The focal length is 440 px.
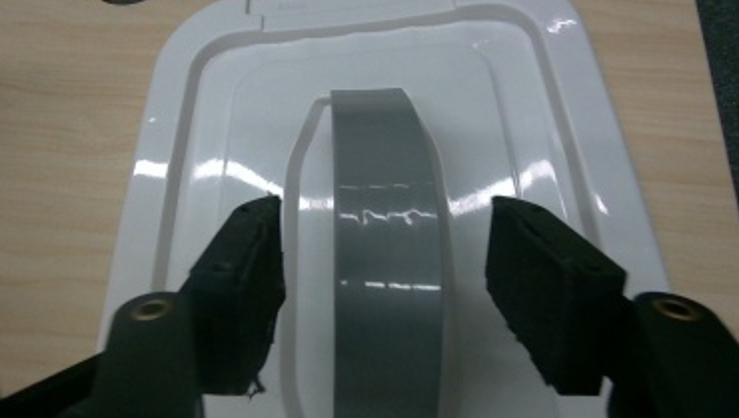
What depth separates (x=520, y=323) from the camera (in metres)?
0.088

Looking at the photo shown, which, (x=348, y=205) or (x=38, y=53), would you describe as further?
(x=38, y=53)

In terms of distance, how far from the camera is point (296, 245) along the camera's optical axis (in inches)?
5.71

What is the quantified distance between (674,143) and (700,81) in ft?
0.094

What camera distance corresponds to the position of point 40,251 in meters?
0.158

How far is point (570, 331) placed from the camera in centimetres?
7.4

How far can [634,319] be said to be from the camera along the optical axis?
6.8 cm

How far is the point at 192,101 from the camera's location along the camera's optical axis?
168 millimetres

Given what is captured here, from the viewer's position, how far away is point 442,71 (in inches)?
6.50

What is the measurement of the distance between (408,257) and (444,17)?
0.113m

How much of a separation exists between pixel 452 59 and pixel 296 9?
0.068 meters

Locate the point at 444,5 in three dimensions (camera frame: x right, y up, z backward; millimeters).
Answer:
(29, 80, -170)

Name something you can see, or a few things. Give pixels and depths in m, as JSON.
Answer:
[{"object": "grey handle", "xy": [386, 239], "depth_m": 0.101}, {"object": "white lid", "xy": [184, 161], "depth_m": 0.159}]

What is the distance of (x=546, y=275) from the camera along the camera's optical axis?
78 millimetres

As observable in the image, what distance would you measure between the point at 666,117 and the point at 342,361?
0.140 m

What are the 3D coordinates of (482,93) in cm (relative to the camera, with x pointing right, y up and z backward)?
(4.1, 4.3, -16.1)

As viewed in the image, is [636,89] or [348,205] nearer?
[348,205]

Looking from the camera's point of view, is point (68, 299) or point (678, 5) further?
point (678, 5)
